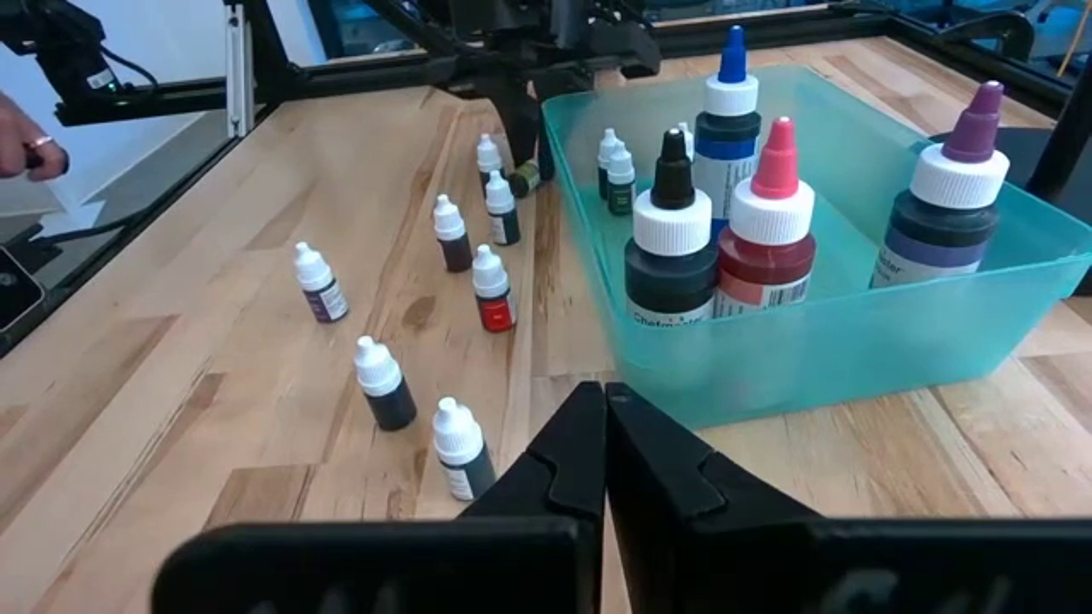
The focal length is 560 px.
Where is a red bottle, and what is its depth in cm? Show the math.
Location: (768, 241)
Edge pixels: (731, 216), (810, 219)
Span in the image = √((810 − 731)² + (219 − 216)²) = 79 px
Real span ≈ 2.6 cm
Distance from the camera = focal length × real span / span in the image = 560 × 2.6 / 79 = 18.4 cm
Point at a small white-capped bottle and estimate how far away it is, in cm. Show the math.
Location: (316, 278)
Edge pixels: (297, 243), (335, 319)
Span in the image = √((335 − 297)² + (319 − 243)²) = 85 px
Real span ≈ 4.7 cm
Distance from the camera = focal length × real span / span in the image = 560 × 4.7 / 85 = 31.0 cm
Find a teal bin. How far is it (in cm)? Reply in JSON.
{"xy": [859, 343], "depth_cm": 20.7}
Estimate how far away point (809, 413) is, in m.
0.235
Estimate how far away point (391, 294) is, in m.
0.337
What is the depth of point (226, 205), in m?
0.460
